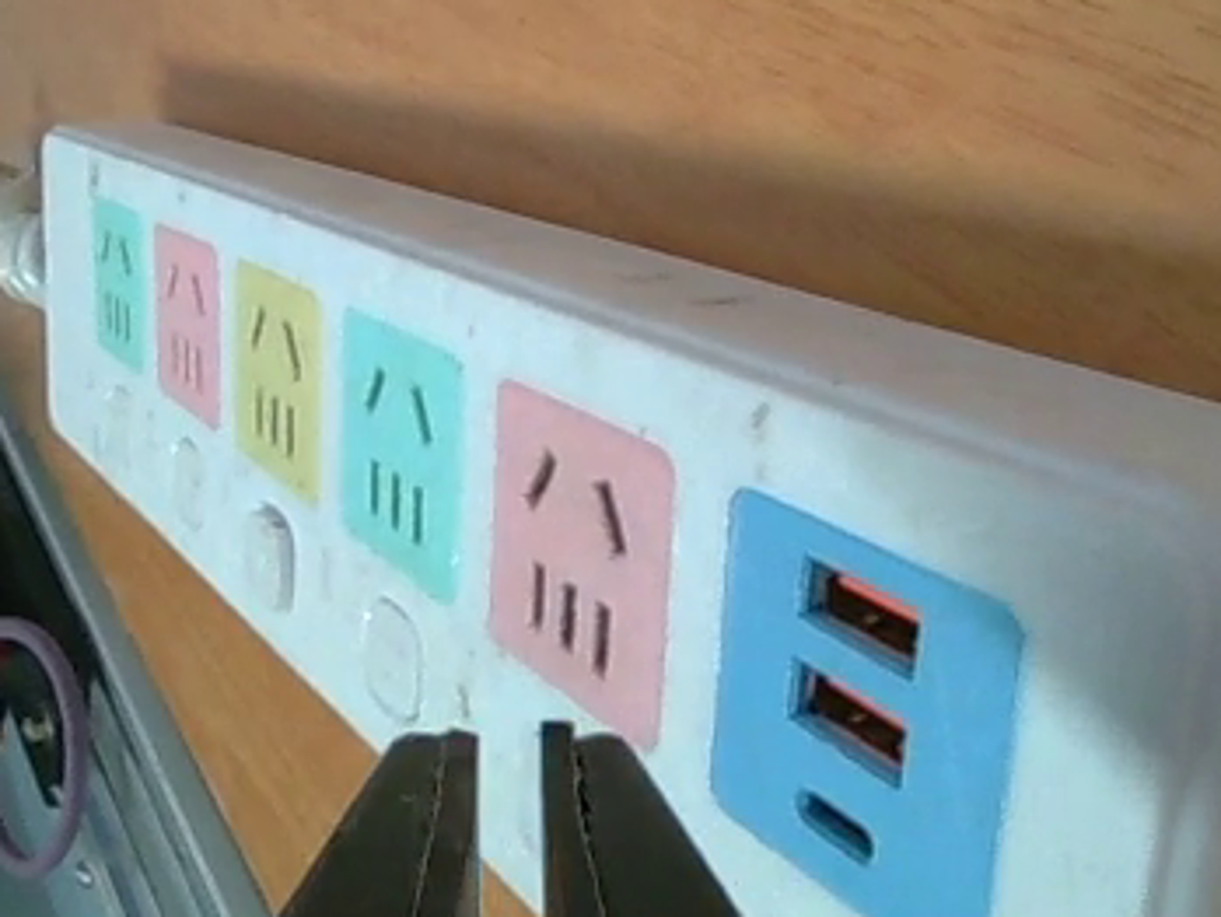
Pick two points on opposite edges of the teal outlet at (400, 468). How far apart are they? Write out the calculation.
Actual size ≈ 3.3 cm
Opposite edges: (397, 563), (405, 332)
Size in the image = √((405 - 397)² + (563 - 332)²) = 231 px
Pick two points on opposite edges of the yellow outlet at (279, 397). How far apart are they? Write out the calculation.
Actual size ≈ 3.3 cm
Opposite edges: (279, 278), (279, 481)
Size in the image = 481 - 278 = 203 px
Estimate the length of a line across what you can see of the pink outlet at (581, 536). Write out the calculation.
Actual size ≈ 3.3 cm
Opposite edges: (574, 698), (587, 415)
Size in the image = √((587 - 574)² + (698 - 415)²) = 283 px
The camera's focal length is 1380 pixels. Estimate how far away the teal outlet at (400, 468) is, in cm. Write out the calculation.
Distance from the camera = focal length × actual size / size in the image = 1380 × 3.3 / 231 = 19.7 cm
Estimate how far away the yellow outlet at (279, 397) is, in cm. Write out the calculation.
Distance from the camera = focal length × actual size / size in the image = 1380 × 3.3 / 203 = 22.4 cm
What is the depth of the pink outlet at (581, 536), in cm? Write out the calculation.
Distance from the camera = focal length × actual size / size in the image = 1380 × 3.3 / 283 = 16.1 cm
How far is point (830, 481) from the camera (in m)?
0.119
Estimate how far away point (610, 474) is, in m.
0.146
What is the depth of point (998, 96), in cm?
13.7
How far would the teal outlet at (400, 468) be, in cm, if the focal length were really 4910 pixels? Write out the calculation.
Distance from the camera = focal length × actual size / size in the image = 4910 × 3.3 / 231 = 70.1 cm
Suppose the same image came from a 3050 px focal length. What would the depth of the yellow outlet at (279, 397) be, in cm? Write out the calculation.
Distance from the camera = focal length × actual size / size in the image = 3050 × 3.3 / 203 = 49.6 cm
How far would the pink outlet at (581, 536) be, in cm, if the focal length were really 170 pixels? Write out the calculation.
Distance from the camera = focal length × actual size / size in the image = 170 × 3.3 / 283 = 2.0 cm
